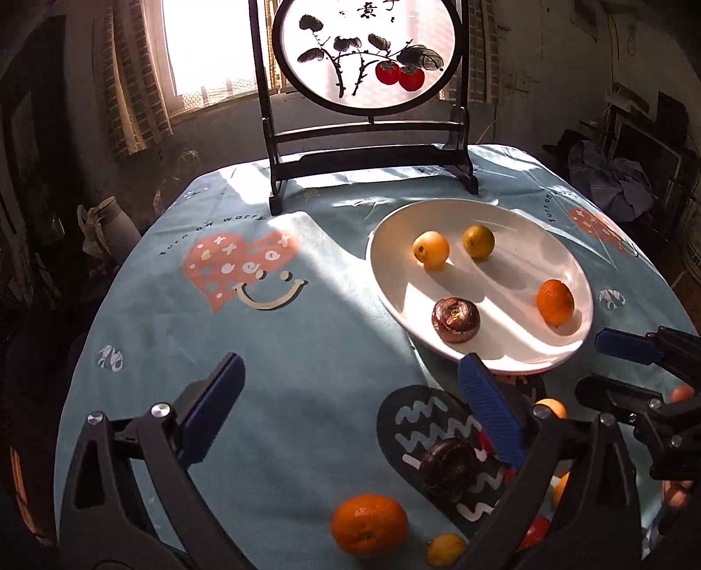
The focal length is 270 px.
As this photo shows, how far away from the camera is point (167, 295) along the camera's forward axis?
10.60 inches

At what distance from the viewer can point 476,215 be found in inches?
13.18

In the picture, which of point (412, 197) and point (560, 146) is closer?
point (412, 197)

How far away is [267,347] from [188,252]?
0.658ft

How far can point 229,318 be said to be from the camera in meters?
0.250

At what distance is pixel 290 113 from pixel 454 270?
36.50 inches

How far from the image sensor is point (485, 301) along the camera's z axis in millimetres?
245

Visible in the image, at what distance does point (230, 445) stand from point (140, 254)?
33.8 cm

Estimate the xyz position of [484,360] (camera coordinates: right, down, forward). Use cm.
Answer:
(11.1, 6.8, 19.7)

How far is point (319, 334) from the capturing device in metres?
0.238

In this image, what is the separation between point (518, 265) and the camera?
0.280 metres

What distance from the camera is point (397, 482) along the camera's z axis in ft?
0.471

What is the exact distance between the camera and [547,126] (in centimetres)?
91.3

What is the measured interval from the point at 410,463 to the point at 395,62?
0.500 meters

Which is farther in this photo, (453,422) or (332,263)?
(332,263)

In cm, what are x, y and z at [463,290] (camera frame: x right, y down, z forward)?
(11.5, 1.3, 25.7)

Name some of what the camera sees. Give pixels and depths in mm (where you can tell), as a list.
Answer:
- brown fruit (455, 319): 206 mm
- mandarin (369, 524)
- small yellow fruit (446, 550)
- white plate (524, 223): 306 mm
- greenish-yellow fruit (479, 241): 275 mm
- dark fruit (447, 467): 132 mm

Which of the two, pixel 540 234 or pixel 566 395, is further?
pixel 540 234
